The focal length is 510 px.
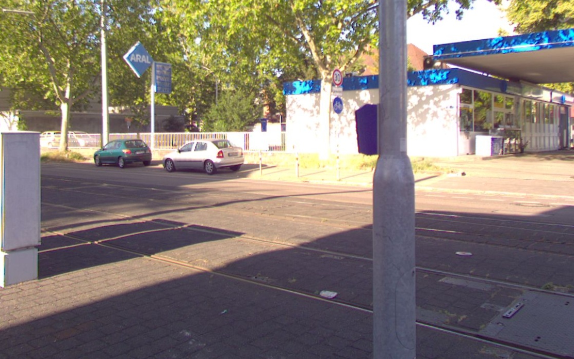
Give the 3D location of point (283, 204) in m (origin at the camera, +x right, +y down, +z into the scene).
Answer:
(-0.08, 0.46, 10.21)

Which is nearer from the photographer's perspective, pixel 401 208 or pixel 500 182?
pixel 401 208

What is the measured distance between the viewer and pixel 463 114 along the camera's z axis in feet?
82.5

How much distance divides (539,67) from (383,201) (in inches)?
781

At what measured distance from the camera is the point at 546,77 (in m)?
31.5

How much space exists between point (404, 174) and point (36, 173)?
50.7ft

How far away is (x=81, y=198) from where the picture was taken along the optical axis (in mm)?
11257

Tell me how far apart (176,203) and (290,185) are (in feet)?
20.9

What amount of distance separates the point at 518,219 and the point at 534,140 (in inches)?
1100

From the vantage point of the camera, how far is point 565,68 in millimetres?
27356

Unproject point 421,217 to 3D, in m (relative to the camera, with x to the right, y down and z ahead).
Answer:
(2.23, 0.60, 8.84)

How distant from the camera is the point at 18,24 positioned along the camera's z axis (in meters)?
27.7

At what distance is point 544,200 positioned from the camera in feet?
41.1

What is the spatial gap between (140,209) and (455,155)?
17.2 meters

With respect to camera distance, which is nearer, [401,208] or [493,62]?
[401,208]

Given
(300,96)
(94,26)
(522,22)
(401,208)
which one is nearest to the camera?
(401,208)

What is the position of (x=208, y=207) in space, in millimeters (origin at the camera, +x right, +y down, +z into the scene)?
(-1498, 513, 9786)

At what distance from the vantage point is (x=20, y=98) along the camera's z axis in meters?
67.1

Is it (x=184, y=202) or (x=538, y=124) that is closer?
(x=184, y=202)

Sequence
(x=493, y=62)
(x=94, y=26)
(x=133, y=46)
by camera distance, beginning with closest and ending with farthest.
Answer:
1. (x=493, y=62)
2. (x=133, y=46)
3. (x=94, y=26)

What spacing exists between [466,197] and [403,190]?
8.08 feet

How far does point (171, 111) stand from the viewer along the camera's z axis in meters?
57.5

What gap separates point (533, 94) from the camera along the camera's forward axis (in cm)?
3304
